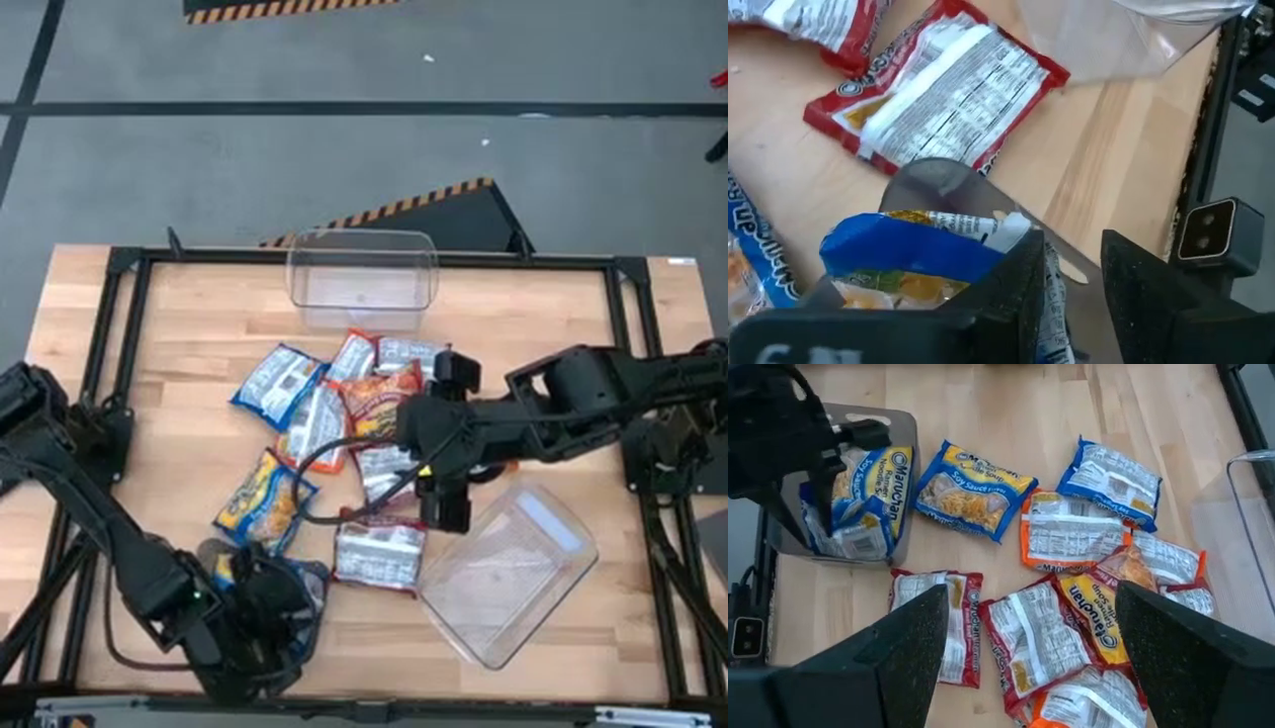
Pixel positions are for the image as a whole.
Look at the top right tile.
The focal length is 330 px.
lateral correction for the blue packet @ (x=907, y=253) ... left
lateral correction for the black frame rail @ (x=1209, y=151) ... right
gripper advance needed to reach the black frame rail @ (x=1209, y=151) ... 20 centimeters
